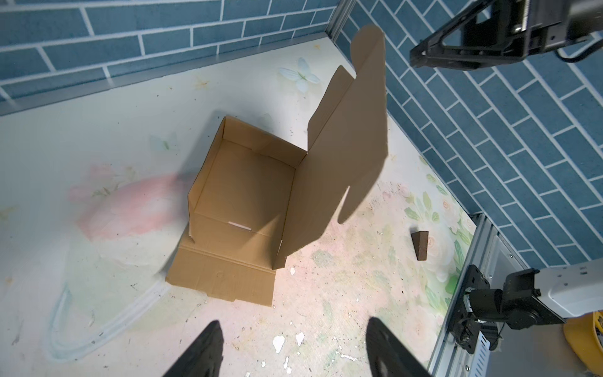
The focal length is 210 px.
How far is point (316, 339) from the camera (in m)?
0.336
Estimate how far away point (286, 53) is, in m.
0.535
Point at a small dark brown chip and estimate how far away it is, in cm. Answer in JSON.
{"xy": [420, 244], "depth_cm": 48.4}
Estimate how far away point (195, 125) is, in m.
0.372
